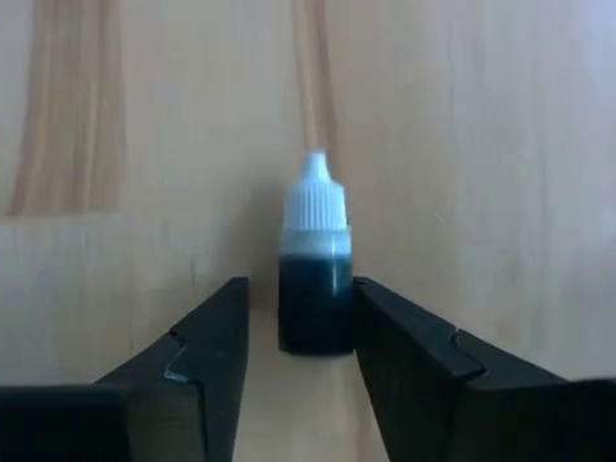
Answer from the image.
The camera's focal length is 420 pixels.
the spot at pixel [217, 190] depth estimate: 114 mm
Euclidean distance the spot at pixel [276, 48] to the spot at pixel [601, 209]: 102 mm
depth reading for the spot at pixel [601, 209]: 125 mm
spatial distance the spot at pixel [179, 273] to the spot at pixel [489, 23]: 113 mm
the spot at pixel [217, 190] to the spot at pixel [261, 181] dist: 12 mm
